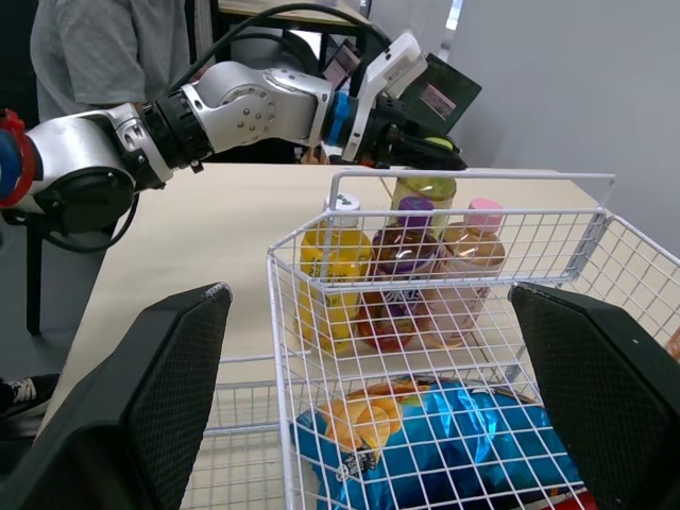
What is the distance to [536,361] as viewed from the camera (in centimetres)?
9.5

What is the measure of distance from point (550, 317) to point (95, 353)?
16.71 inches

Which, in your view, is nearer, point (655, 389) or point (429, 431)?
point (655, 389)

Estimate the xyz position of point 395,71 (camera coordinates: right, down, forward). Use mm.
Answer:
(47, -149, 333)

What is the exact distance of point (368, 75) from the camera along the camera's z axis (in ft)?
1.12

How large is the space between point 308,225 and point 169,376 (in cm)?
17.2

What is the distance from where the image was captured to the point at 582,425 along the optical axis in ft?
0.24

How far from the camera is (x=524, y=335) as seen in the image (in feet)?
0.33

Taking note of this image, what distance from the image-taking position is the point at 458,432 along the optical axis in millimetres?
226

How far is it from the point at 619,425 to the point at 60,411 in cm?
8.4

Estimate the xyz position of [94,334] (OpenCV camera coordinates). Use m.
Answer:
(-0.245, 0.078, 0.416)

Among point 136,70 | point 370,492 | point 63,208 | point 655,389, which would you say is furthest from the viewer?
point 136,70

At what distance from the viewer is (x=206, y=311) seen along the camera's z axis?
85mm

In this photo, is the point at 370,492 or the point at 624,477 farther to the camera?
the point at 370,492

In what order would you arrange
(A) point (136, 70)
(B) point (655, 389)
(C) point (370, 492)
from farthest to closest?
(A) point (136, 70) > (C) point (370, 492) > (B) point (655, 389)

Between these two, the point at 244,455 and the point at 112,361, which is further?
the point at 244,455

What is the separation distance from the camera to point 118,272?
1.598 ft

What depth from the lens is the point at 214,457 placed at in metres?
0.34

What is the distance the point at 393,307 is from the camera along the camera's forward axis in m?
0.36

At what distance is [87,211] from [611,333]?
13.14 inches

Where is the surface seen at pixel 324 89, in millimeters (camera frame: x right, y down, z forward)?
(-11, -140, 347)

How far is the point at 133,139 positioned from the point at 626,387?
34.2 cm

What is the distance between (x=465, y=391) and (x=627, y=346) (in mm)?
203
